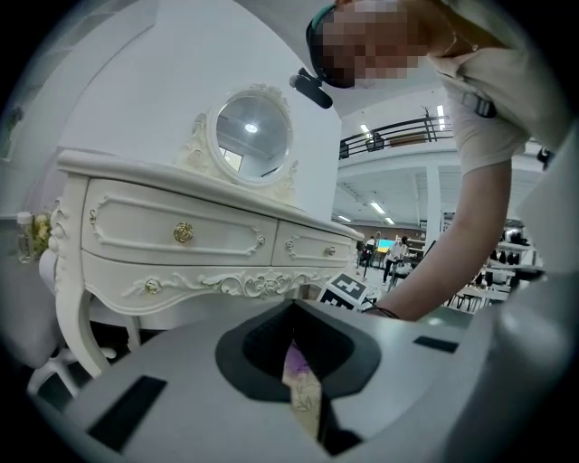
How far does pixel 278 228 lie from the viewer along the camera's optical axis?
0.34 metres

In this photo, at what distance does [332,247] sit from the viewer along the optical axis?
434 mm

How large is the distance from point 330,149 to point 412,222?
7.12 meters

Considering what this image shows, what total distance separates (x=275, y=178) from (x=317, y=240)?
49.8 centimetres

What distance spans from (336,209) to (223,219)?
5.57m

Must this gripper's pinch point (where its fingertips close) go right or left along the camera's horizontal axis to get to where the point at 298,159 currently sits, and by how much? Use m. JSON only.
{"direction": "right", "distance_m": 0.055}

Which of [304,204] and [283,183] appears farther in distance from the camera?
[304,204]

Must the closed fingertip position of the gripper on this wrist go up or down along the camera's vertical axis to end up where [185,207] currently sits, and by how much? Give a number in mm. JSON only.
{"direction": "up", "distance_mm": 94}

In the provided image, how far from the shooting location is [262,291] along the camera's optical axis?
313 mm

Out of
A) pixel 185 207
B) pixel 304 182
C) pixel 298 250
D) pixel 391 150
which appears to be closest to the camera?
pixel 185 207

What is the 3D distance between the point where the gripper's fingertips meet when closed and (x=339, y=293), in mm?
113

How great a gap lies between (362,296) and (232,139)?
2.706 ft

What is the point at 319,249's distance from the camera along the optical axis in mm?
426

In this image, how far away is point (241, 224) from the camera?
271 mm

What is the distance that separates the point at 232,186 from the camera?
235mm

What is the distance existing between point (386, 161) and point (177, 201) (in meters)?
3.42

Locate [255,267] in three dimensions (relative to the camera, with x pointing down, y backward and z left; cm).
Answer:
(8.3, -30.8, 7.9)

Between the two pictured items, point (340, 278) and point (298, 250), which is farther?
point (298, 250)

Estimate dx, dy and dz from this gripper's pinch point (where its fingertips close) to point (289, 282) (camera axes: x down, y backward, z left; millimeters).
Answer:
(88, -256, 9)

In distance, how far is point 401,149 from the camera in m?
2.02

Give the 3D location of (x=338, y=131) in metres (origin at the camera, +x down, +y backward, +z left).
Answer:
(-1.044, -1.182, -0.511)

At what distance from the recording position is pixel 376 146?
274.6cm

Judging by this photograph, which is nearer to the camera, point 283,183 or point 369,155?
point 283,183

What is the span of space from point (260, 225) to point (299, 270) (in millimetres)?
181

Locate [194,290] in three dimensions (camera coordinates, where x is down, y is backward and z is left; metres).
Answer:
(0.110, -0.214, 0.177)

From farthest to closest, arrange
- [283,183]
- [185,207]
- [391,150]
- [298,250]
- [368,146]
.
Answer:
[368,146] > [391,150] > [283,183] > [298,250] > [185,207]

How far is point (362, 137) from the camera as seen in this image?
3108mm
